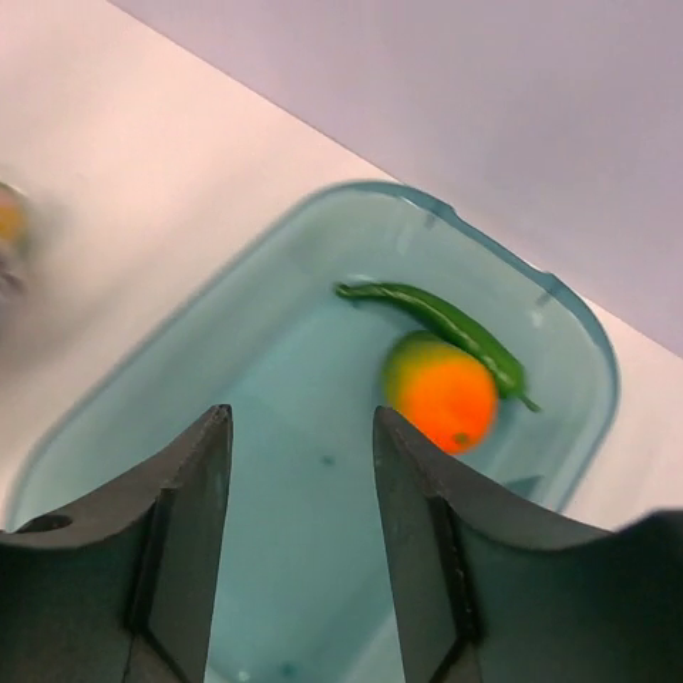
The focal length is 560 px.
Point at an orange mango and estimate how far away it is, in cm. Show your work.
Pixel: (438, 387)
Endpoints: (393, 347), (488, 430)
Apparent size = √((488 − 393)² + (430 − 347)²) = 126 px
Real size ≈ 8.5 cm
Distance = focal length × real size / apparent size = 560 × 8.5 / 126 = 37.8 cm
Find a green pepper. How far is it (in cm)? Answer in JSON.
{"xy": [430, 309], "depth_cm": 43.6}
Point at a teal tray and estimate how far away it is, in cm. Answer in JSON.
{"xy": [265, 342], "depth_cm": 43.9}
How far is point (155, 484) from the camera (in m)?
0.092
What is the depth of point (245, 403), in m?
0.416
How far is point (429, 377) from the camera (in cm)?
36.3
